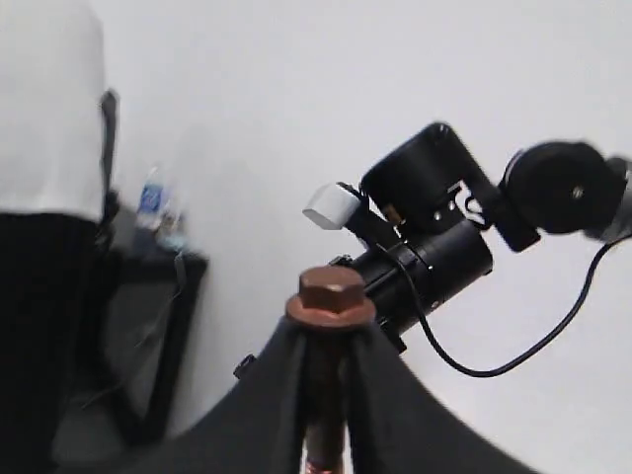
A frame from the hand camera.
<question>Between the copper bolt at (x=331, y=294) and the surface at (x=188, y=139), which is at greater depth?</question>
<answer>The more distant is the surface at (x=188, y=139).</answer>
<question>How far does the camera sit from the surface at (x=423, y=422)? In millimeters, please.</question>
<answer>Around 73 mm.</answer>
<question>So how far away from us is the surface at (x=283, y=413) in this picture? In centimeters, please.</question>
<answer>Approximately 7.6 cm.</answer>
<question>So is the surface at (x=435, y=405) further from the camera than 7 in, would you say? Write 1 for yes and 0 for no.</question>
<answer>0</answer>
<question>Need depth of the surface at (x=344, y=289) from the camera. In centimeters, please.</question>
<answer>Roughly 10.2 cm.</answer>
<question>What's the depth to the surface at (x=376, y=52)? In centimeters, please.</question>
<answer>Roughly 81.3 cm from the viewpoint.</answer>
